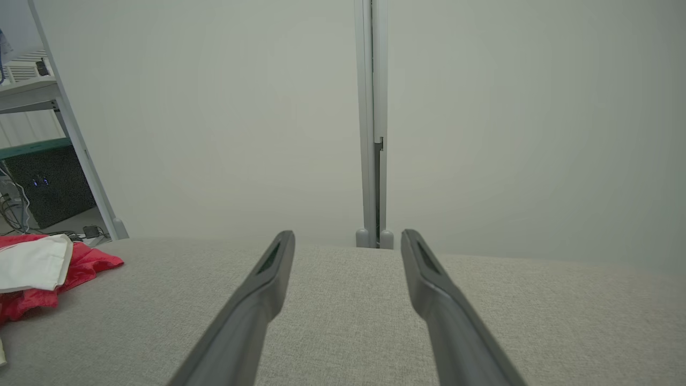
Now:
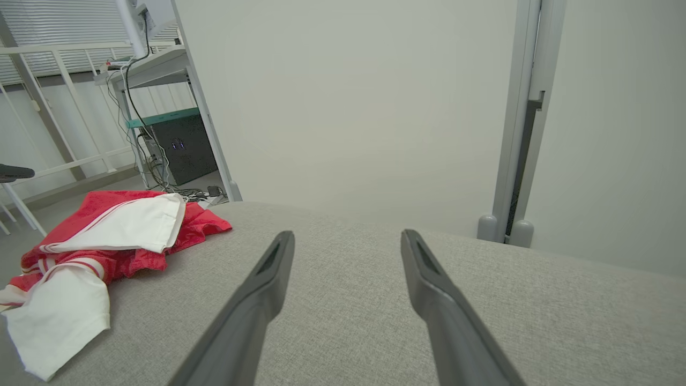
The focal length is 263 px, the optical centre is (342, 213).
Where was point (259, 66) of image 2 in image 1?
[145, 104]
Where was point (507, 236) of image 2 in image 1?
[378, 243]
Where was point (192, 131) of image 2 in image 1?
[59, 164]
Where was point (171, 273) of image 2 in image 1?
[63, 309]
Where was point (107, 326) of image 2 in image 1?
[4, 360]
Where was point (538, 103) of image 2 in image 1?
[380, 145]
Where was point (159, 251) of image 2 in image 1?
[52, 288]
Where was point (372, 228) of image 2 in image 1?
[260, 246]
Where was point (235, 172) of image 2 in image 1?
[120, 208]
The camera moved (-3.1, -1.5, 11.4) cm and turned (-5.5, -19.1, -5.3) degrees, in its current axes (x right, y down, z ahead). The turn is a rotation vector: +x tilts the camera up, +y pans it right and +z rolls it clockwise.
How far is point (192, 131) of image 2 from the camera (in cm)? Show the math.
In image 1: (59, 164)
Lens distortion: too large to triangulate
Estimated depth: about 184.6 cm
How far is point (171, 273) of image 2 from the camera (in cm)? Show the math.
In image 1: (63, 309)
Lens distortion: too large to triangulate
Estimated depth: about 33.1 cm
